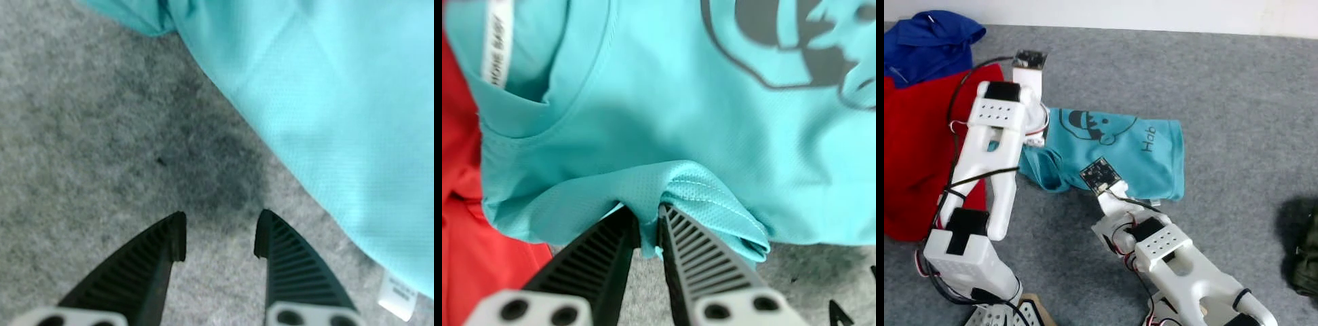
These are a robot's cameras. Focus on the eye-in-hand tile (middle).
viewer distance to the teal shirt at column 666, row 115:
6 inches
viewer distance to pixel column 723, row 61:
6 inches
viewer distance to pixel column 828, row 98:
6 inches
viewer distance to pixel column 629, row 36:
6 inches
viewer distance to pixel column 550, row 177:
6 inches
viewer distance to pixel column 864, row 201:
7 inches
